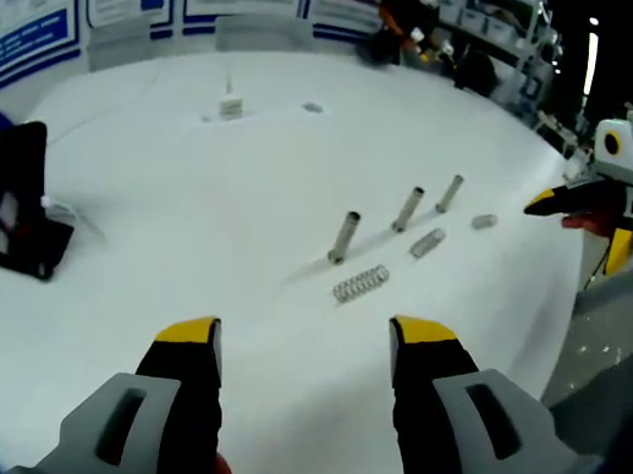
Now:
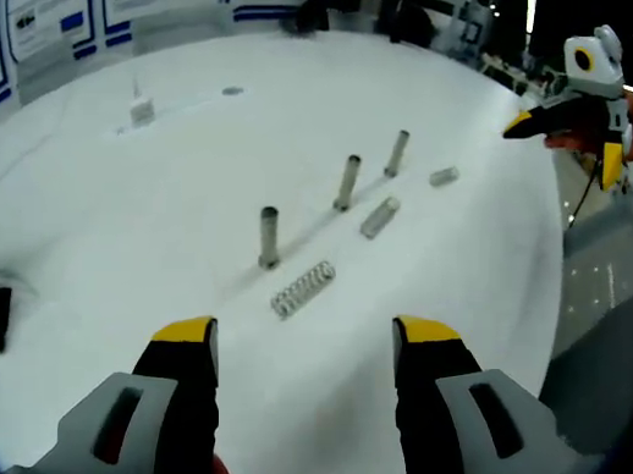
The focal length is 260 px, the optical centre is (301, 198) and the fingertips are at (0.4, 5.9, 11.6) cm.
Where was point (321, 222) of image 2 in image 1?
[381, 237]
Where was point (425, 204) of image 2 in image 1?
[465, 242]
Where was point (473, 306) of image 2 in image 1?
[486, 339]
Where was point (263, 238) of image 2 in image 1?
[340, 236]
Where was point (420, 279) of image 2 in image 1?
[451, 299]
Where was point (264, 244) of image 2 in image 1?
[339, 241]
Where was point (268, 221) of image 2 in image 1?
[351, 222]
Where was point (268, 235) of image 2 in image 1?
[346, 233]
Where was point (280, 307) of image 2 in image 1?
[342, 293]
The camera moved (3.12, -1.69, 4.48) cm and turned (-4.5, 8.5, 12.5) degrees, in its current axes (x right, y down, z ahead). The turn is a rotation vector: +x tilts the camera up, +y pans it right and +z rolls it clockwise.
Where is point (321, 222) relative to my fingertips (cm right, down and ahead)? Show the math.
Same point in image 1: (381, 237)
Lens distortion: too large to triangulate
Estimated depth: about 23.5 cm
Right of the camera = (x - centre x) * depth / focal length = (321 - 301) * 23.5 / 260 = 1.8 cm
Down from the camera = (y - centre y) * depth / focal length = (222 - 198) * 23.5 / 260 = 2.2 cm
Offset = (right, down, depth) - fingertips = (1.8, 2.2, 23.5) - (0.4, 5.9, 11.6) = (1.4, -3.7, 11.9) cm
Would the fingertips close on that exact spot? no
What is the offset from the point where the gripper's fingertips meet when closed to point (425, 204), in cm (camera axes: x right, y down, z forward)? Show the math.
Same point in image 1: (465, 242)
Lens distortion: significant, but it mostly cancels in the depth
Corrected for the turn = (465, 242) rotated by (4.5, -8.5, -12.5) degrees = (418, 189)
Shift in y = 189 - 204 = -15 px
Pixels from centre = 189 - 198 = -9 px
Depth = (focal length * move down - pixels from centre * move ahead) / shift = (260 * (-1.69) - (-9) * 4.48) / (-15) = (-439.4 - (-40.32)) / (-15) = -399.08 / (-15) = 26.6 cm
Right of the camera: about 13.9 cm
Down from the camera: about 0.6 cm
Offset = (right, down, depth) - fingertips = (13.9, 0.6, 26.6) - (0.4, 5.9, 11.6) = (13.5, -5.3, 15.0) cm
Would the fingertips close on that exact spot? no
